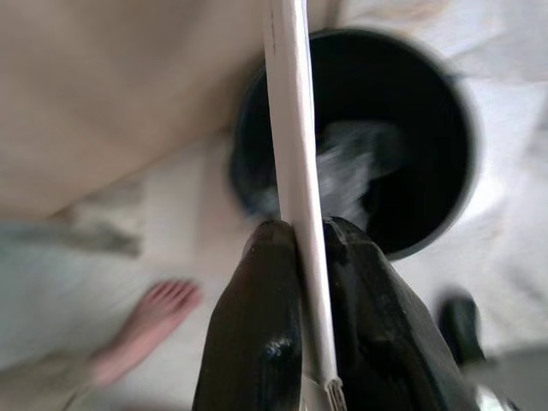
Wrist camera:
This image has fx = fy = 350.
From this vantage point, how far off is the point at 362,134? roughly 56.9 centimeters
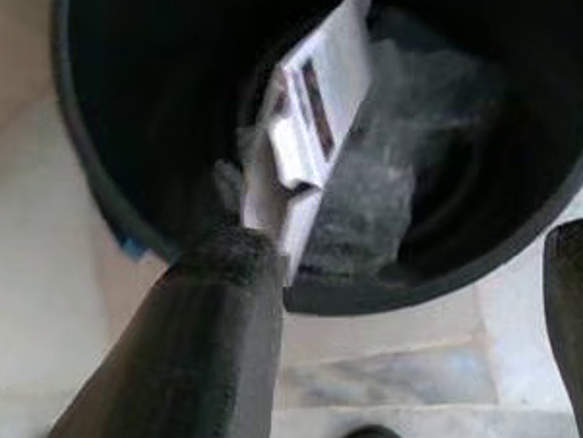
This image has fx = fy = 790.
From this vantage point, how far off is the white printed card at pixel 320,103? roughly 39.2 centimeters
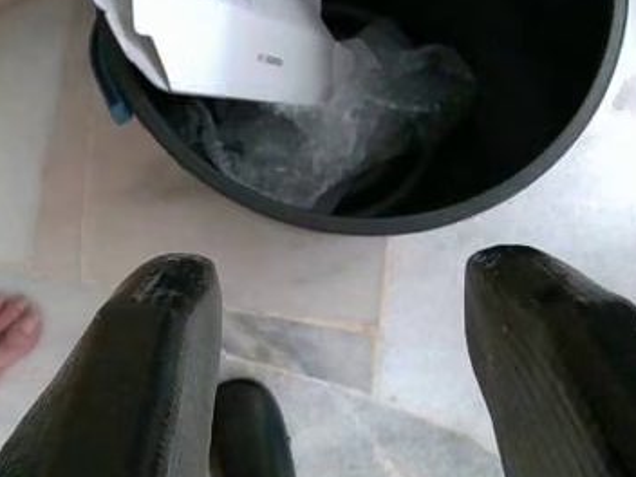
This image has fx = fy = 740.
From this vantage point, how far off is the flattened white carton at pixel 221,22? roughly 42.3 centimeters
